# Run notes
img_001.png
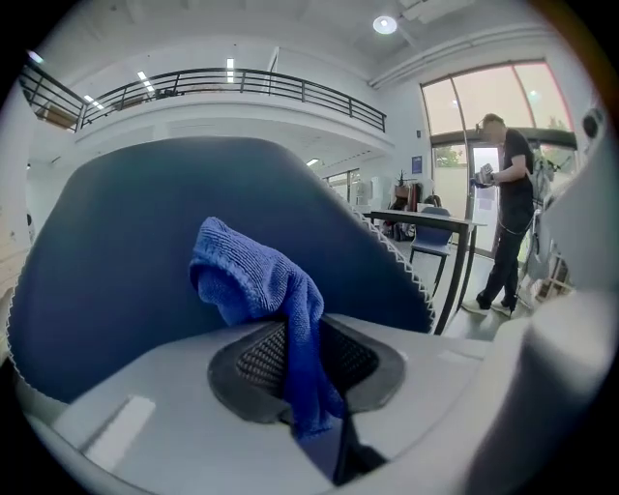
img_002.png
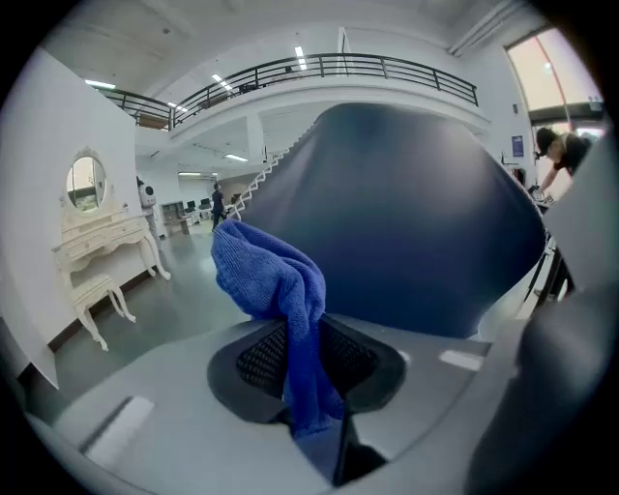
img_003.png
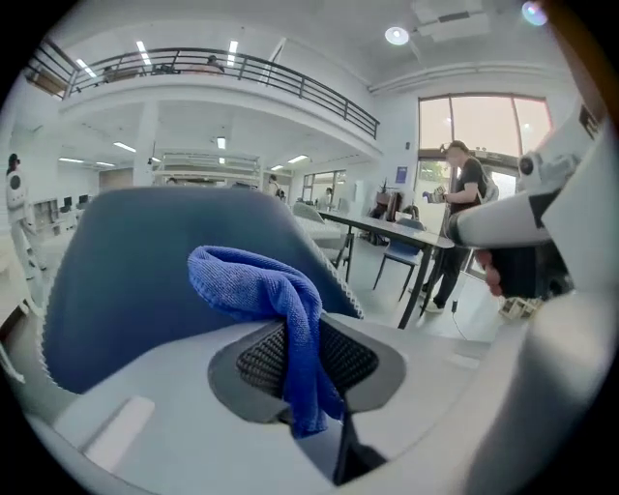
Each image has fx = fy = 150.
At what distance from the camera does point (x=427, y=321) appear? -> Approximately 1.07 m
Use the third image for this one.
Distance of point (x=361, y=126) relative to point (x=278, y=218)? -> Approximately 4.90 m
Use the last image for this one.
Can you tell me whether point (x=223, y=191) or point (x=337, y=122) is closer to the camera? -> Point (x=223, y=191)
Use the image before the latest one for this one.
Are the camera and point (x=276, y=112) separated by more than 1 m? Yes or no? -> Yes
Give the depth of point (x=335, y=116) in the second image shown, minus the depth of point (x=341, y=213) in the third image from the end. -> 0.04 m
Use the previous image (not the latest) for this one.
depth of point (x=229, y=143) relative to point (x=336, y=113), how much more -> Approximately 3.57 m
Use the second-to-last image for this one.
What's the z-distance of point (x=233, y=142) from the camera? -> Approximately 3.72 m
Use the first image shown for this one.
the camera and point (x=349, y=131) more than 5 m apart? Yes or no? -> No
